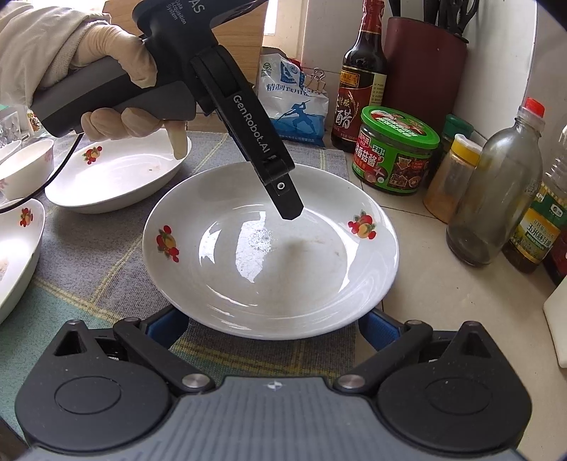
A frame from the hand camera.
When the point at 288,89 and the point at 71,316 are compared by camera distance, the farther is the point at 288,89.
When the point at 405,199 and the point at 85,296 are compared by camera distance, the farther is the point at 405,199.
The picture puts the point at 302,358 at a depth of 5.5 in.
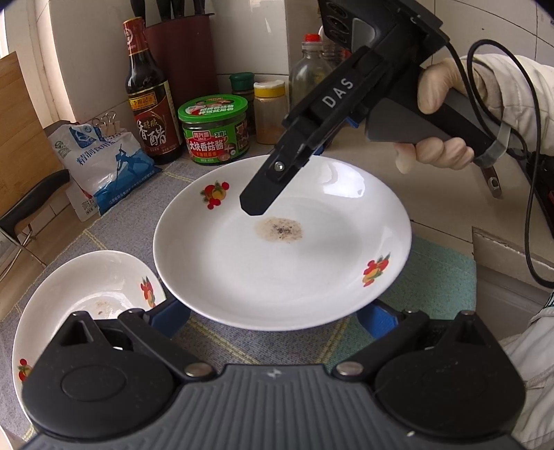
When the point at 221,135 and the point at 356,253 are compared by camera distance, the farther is the point at 221,135.
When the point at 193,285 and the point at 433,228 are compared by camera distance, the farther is the point at 433,228.
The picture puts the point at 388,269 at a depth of 5.1 in.
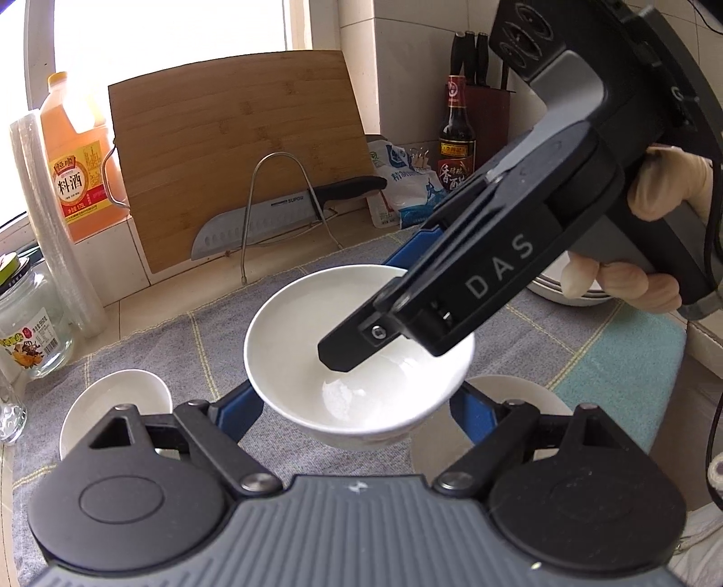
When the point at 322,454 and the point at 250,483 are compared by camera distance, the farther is the point at 322,454.
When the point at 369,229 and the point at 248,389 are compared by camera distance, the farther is the point at 369,229.
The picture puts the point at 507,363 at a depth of 11.1 in.
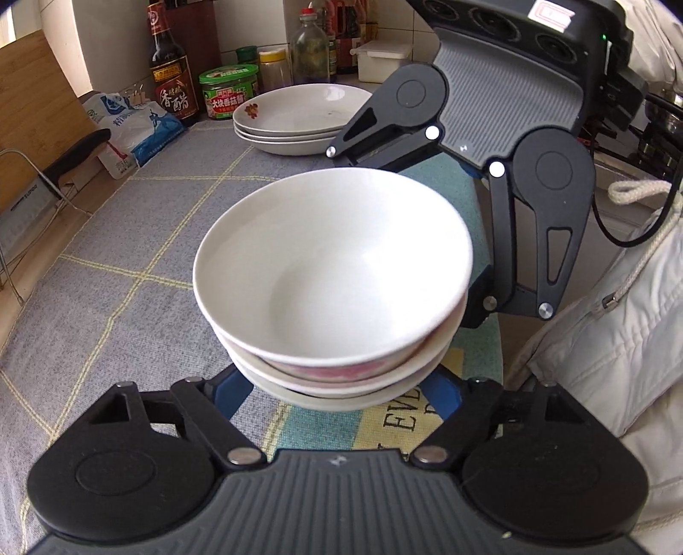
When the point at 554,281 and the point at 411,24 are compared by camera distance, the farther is the point at 411,24.
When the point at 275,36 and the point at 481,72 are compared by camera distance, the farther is the point at 275,36.
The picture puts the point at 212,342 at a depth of 7.6 in.
